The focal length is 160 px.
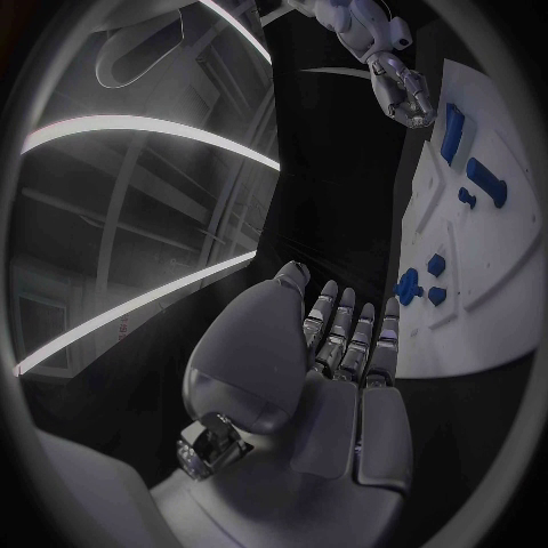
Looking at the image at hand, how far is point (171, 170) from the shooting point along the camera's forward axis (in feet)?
6.287

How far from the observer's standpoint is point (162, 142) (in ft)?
5.403

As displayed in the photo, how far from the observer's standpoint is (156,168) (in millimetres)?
1714

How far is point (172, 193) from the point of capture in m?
1.988

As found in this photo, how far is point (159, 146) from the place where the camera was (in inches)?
64.16

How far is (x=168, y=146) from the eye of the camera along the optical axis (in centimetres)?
174.7

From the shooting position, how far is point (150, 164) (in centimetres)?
161.1
